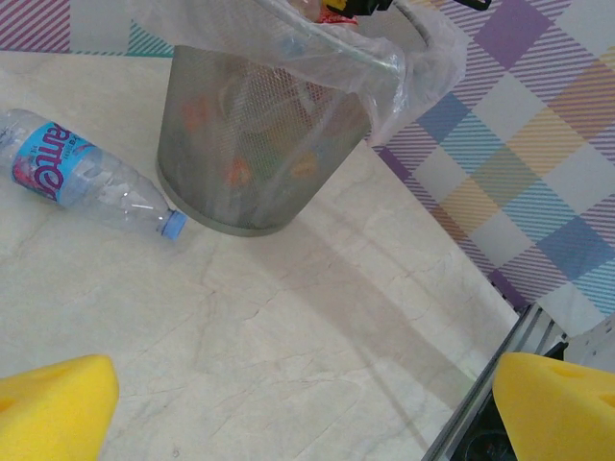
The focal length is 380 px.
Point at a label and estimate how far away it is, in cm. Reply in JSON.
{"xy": [50, 154], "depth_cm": 35.4}
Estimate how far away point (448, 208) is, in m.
0.793
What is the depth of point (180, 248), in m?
0.437
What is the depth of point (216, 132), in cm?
37.1
